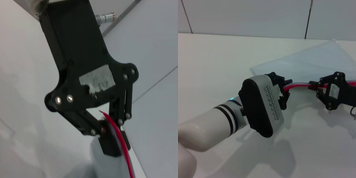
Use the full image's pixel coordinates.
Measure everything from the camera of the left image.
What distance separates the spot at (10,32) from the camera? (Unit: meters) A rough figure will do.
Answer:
The spot at (10,32) sits about 0.40 m away.
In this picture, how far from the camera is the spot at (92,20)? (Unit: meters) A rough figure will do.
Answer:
0.18 m or so.
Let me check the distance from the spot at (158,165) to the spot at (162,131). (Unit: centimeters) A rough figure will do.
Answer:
7 cm
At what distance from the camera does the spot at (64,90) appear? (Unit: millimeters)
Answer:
It's 159 mm away.
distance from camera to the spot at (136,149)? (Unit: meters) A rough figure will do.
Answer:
I'd say 0.54 m.
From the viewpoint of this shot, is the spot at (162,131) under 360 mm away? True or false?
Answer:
false
